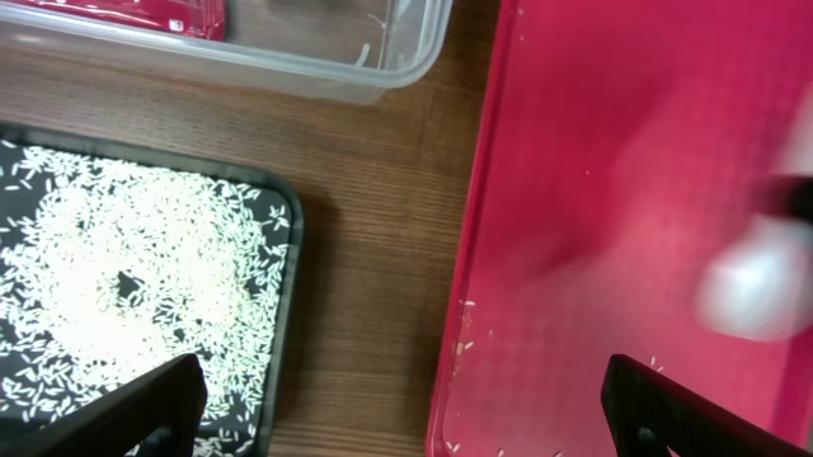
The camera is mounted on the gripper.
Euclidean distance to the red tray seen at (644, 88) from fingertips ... 0.273 meters
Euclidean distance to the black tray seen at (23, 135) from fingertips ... 0.242 meters
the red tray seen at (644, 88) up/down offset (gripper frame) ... up by 0.037 meters
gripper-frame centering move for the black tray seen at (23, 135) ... left by 0.197 meters, up by 0.023 meters
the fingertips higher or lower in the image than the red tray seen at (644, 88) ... lower
